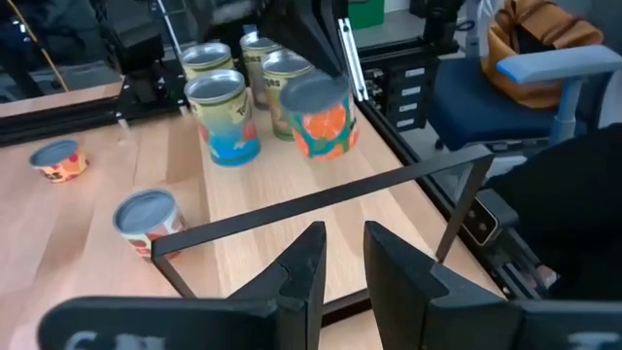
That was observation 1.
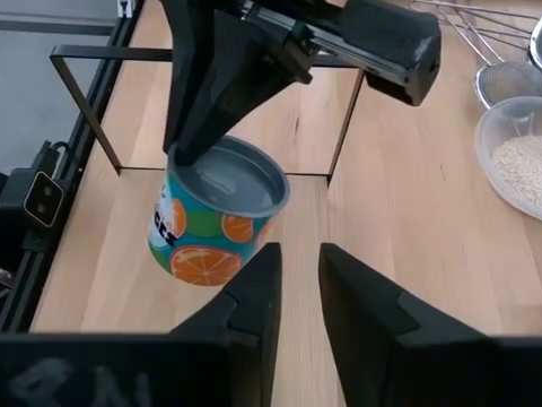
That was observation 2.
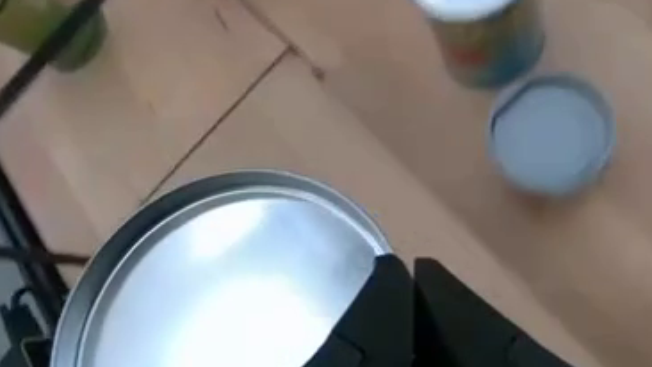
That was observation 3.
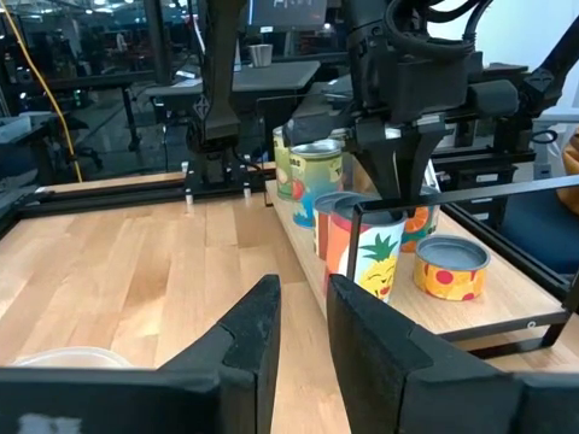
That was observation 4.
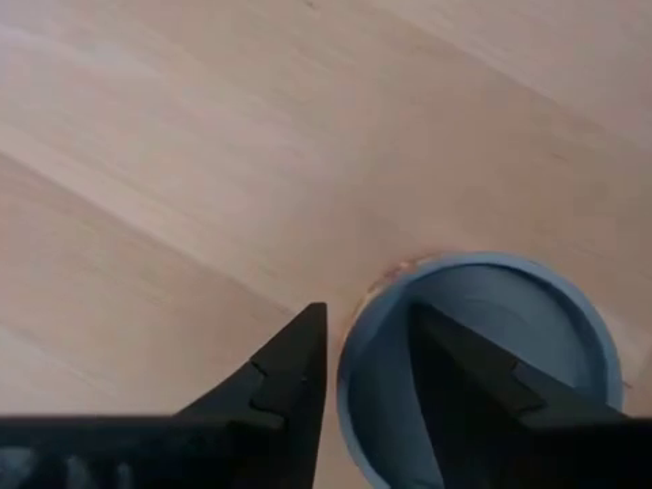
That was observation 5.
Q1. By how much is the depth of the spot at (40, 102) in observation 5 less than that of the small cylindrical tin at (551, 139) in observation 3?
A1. 15.5 cm

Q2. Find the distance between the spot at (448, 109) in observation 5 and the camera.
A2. 12.7 cm

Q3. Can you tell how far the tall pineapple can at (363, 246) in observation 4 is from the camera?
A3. 31.7 cm

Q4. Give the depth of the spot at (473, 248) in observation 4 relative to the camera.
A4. 37.9 cm

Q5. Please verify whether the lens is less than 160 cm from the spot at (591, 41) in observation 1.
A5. yes

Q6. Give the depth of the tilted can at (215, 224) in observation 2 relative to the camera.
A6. 16.8 cm

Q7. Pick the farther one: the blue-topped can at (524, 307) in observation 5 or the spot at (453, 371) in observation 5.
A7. the blue-topped can at (524, 307) in observation 5

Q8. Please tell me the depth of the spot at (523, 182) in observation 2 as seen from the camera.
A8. 39.5 cm

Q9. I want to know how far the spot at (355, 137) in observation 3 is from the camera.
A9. 34.5 cm

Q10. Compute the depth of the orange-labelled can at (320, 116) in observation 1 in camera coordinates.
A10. 26.7 cm

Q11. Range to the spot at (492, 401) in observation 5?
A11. 6.1 cm

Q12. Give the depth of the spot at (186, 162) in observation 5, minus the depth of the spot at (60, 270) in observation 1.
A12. -22.5 cm

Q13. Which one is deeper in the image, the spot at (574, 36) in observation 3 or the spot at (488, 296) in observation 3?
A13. the spot at (574, 36) in observation 3

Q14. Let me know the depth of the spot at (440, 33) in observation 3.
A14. 30.6 cm

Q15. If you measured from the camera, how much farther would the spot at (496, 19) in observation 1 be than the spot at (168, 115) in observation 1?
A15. 49.3 cm

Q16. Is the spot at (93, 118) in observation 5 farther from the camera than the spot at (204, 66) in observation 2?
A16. no

